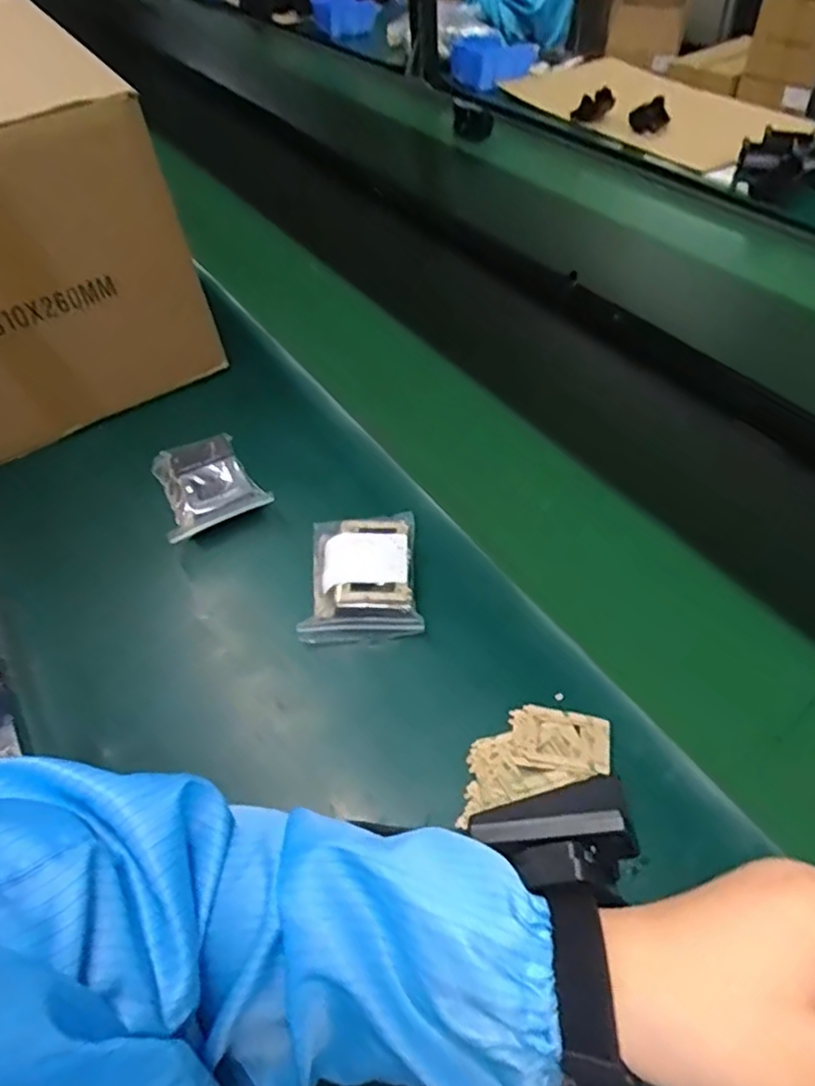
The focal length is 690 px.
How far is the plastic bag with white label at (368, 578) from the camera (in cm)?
52.8
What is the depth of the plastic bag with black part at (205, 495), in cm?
60.1
